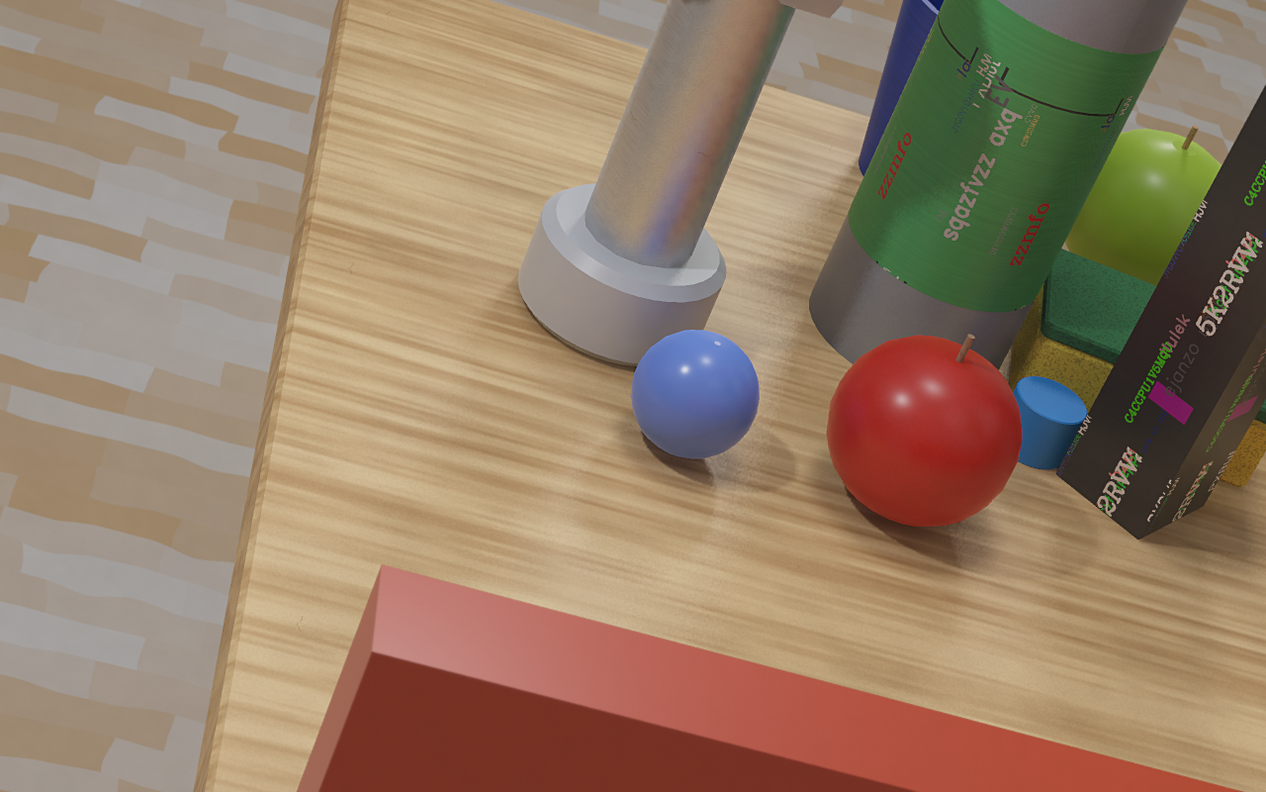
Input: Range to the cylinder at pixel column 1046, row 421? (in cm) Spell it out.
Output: ninety-seven centimetres
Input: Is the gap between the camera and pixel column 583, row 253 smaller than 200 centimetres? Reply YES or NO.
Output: YES
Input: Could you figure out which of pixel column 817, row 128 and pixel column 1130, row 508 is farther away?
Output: pixel column 817, row 128
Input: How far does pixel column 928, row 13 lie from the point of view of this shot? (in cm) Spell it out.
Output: one hundred seven centimetres
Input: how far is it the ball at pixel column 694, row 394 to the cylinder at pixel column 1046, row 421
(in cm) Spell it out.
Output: fifteen centimetres
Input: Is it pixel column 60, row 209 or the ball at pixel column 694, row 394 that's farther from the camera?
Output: pixel column 60, row 209
